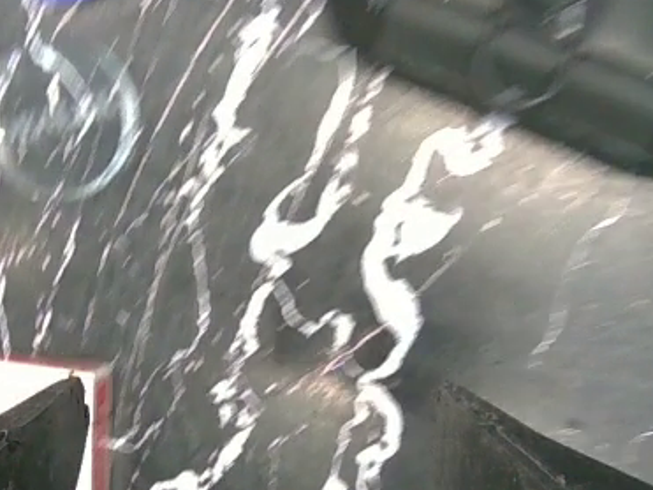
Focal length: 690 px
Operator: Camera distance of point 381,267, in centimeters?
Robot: 24.1
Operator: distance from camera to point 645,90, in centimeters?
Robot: 20.7
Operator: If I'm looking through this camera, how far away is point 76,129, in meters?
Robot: 0.251
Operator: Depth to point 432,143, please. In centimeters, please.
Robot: 23.8
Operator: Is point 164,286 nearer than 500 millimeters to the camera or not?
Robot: yes
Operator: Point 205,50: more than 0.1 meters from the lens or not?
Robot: yes
